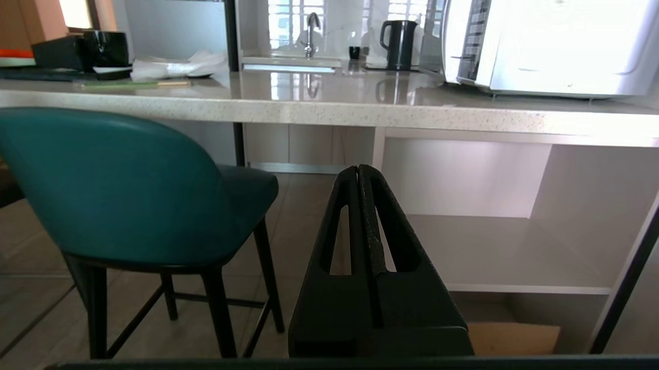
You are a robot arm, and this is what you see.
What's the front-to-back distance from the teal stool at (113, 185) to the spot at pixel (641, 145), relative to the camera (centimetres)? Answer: 8.1
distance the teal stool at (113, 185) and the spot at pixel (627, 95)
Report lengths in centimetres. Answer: 99.0
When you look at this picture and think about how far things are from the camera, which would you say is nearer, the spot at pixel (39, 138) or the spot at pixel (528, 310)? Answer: spot at pixel (39, 138)
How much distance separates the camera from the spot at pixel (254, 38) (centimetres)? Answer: 268.6
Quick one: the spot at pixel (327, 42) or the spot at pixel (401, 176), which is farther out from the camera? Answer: spot at pixel (327, 42)
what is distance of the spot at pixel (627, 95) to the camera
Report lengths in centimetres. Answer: 67.8
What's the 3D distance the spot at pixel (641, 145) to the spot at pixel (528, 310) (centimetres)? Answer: 65.8
